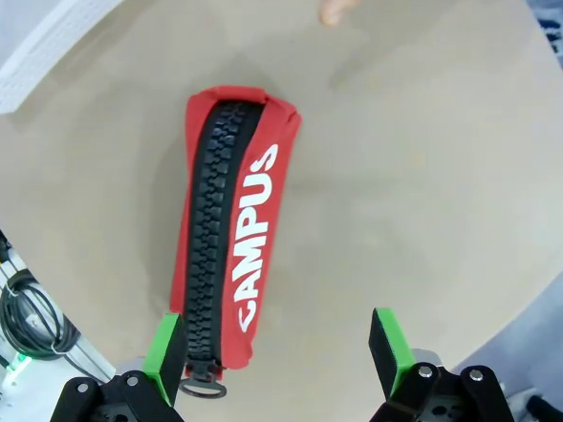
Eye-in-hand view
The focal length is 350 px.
The distance between the lens and the red pouch seen at [229, 224] is 19.0cm.
Looking through the camera, pixel [481, 199] is about 29.9cm away.
The photo places pixel [418, 50] at a depth of 26.7cm.
Between pixel [540, 369] and pixel [326, 264], the distance is 194.8cm.
From where the picture was taken, pixel [540, 369] is about 138.7cm away.
The distance from the camera to pixel [542, 68] comes out to 27.3cm.
A straight line from the red pouch seen at [229, 224] to pixel [248, 58] would be 15.1cm long.
